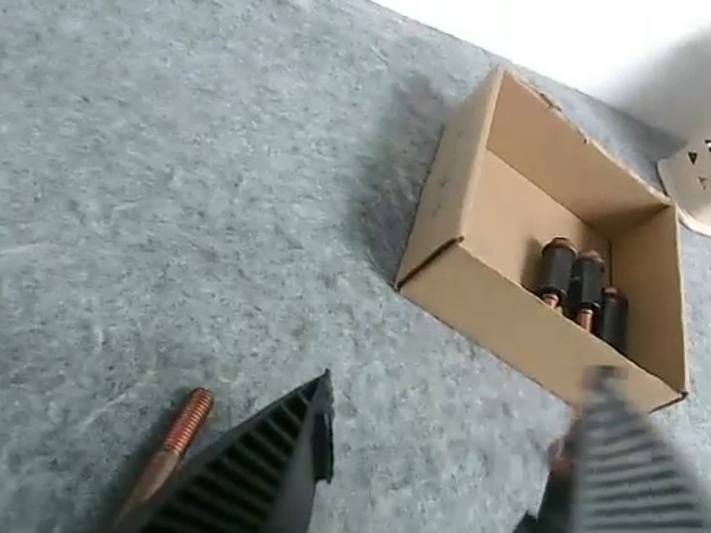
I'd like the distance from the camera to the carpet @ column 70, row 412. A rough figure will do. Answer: 22cm
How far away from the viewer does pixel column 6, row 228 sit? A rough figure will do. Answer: 24cm
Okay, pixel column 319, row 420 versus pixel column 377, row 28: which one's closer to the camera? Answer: Pixel column 319, row 420
